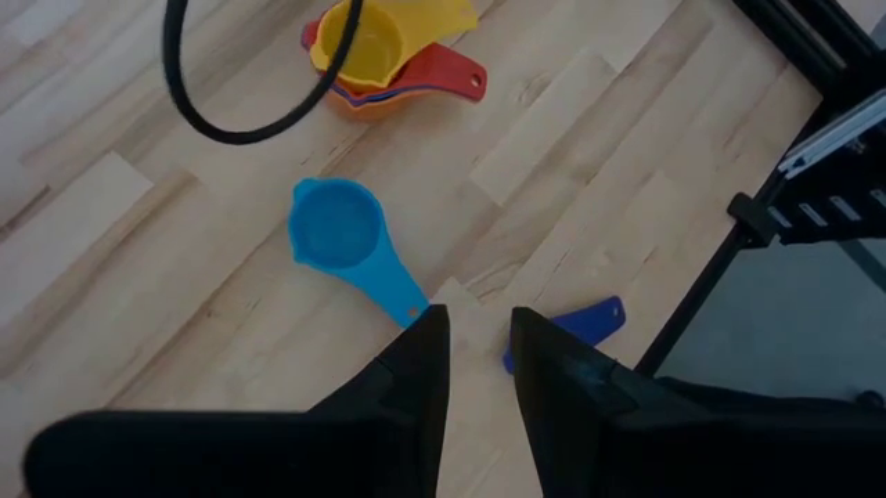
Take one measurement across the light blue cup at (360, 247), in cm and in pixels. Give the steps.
Physical span ≈ 6.2 cm
Edges: (341, 279), (383, 212)
Span in the image = sqrt((383 - 341)^2 + (279 - 212)^2) = 79 px
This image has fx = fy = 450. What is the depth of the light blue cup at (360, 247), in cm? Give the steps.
Distance from the camera = focal length * physical span / span in the image = 450 * 6.2 / 79 = 35.3 cm
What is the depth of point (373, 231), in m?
0.359
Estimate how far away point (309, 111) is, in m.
0.383
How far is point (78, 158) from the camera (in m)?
0.349
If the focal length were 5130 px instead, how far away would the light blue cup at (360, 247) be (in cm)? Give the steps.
Distance from the camera = focal length * physical span / span in the image = 5130 * 6.2 / 79 = 402.6 cm
